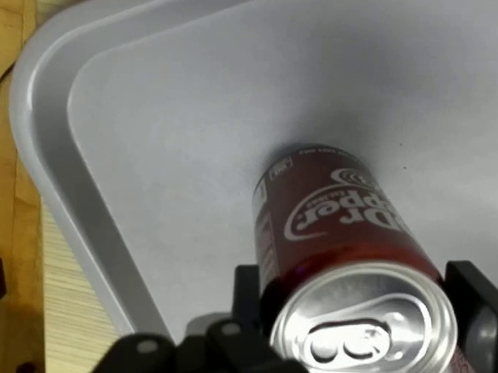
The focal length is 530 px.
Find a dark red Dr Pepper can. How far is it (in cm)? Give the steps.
Pixel: (356, 308)
Edges: (270, 330), (410, 233)
Size in pixels = √((410 - 270)² + (330 - 233)²) = 170 px
Real size ≈ 5.1 cm
Distance from the camera = focal length × real size / size in pixels = 530 × 5.1 / 170 = 15.9 cm
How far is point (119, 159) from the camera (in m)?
0.25
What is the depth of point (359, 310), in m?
0.15
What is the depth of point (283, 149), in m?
0.24
